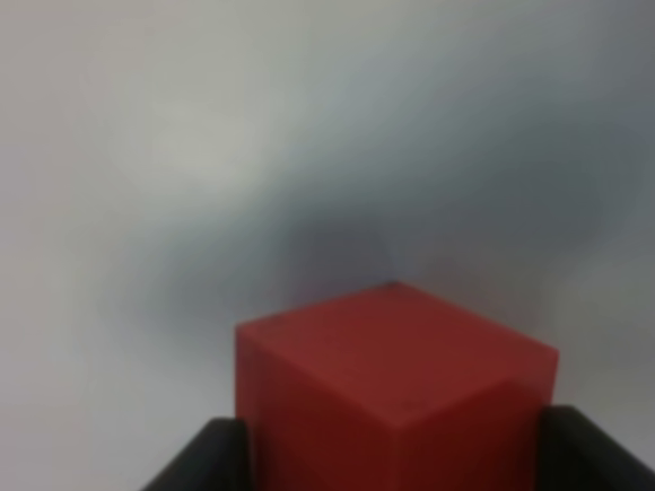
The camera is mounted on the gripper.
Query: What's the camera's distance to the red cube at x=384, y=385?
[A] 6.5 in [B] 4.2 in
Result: [B]
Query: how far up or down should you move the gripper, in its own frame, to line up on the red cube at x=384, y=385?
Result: 0.6 in up
